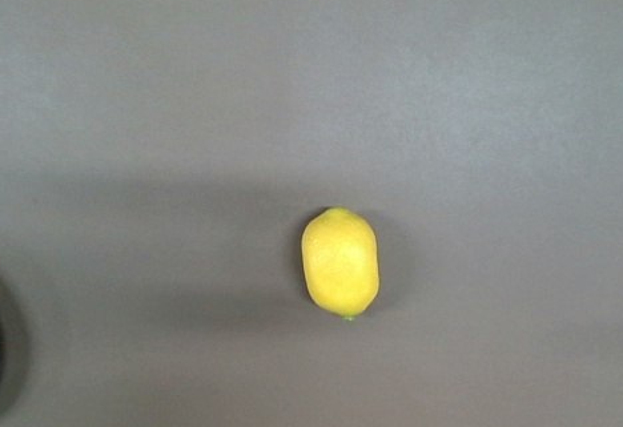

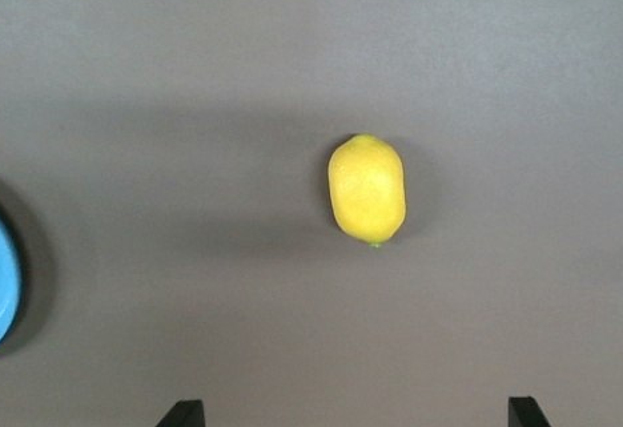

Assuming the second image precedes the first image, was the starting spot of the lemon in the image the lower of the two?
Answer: No.
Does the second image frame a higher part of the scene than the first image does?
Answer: No.
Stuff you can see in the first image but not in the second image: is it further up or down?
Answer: Up.
